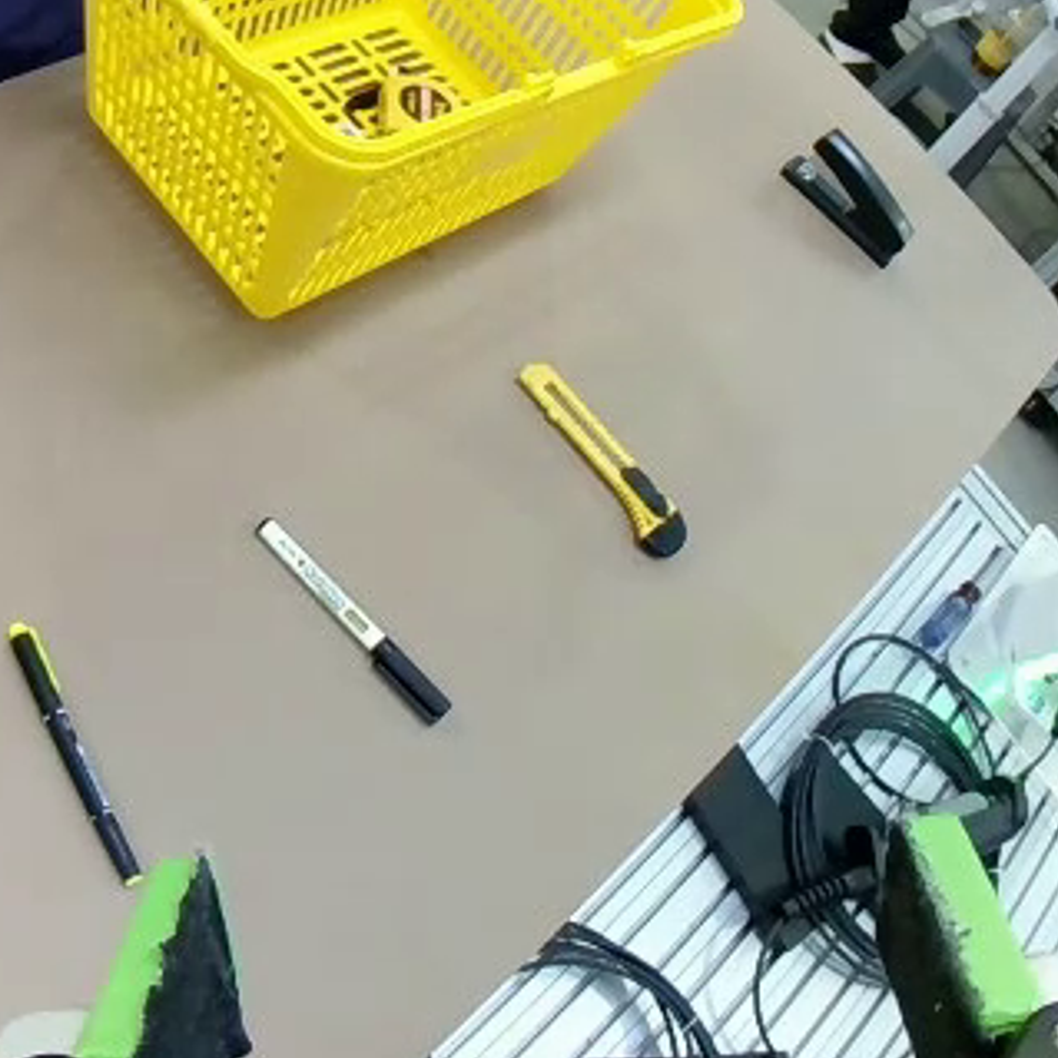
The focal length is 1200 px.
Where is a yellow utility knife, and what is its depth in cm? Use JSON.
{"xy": [661, 532], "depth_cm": 71.3}
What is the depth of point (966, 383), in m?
0.930
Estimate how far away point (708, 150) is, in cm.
93.6
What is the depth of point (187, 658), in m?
0.574
